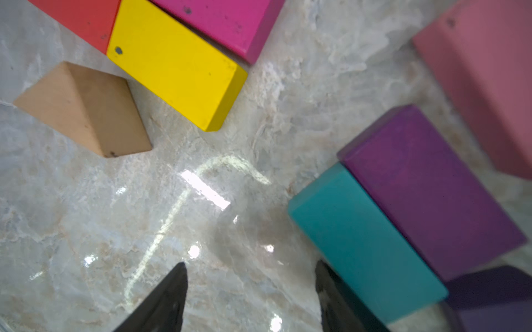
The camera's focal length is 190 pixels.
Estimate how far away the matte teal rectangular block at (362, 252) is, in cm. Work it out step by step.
Actual size ≈ 2.9 cm
Edges: (338, 273), (394, 226)
Apparent size = sqrt((394 - 338)^2 + (273 - 226)^2) = 73 px
Depth = focal length * actual size / apparent size = 190 * 2.9 / 73 = 7.5 cm
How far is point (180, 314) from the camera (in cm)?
8.5
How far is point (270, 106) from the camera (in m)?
0.089
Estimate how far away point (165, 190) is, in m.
0.112
